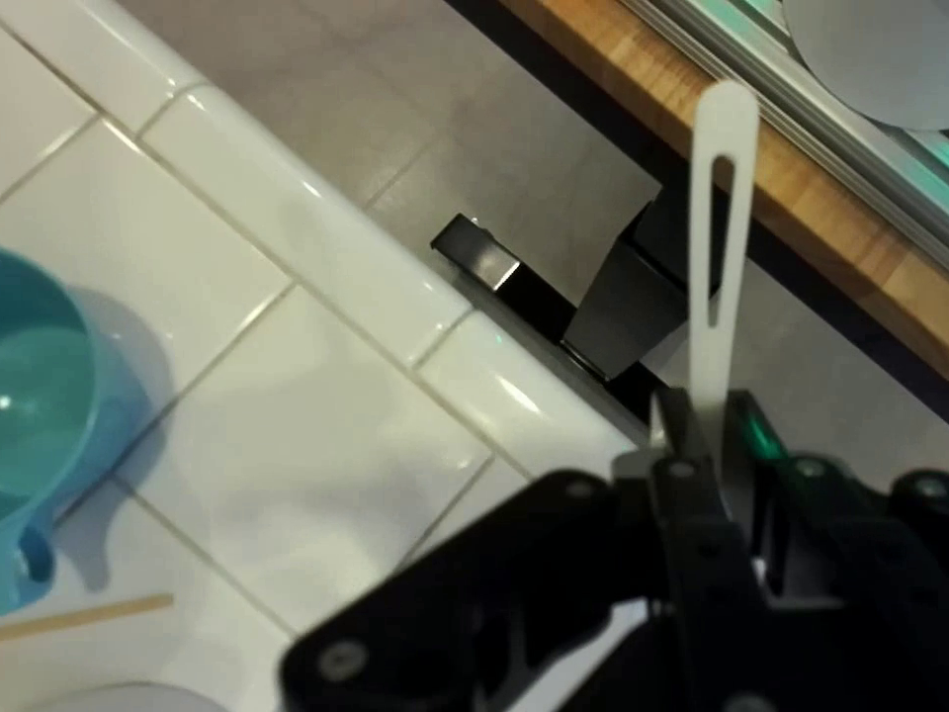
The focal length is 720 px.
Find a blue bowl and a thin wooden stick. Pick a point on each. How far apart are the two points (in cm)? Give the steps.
Blue bowl: pixel (21, 397), depth ≈ 28.4 cm
Thin wooden stick: pixel (65, 620), depth ≈ 27.8 cm
Gap in the image plane ≈ 8.8 cm
Depth gap = 28.4 − 27.8 = 0.6 cm
Straight-line distance = √(gap in the image plane² + depth gap²) = √(8.8² + 0.6²) = 8.8 cm
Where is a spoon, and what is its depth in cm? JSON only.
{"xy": [712, 357], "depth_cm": 16.7}
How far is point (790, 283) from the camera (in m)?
0.480
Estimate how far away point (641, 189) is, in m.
1.361
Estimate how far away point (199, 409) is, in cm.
29.6
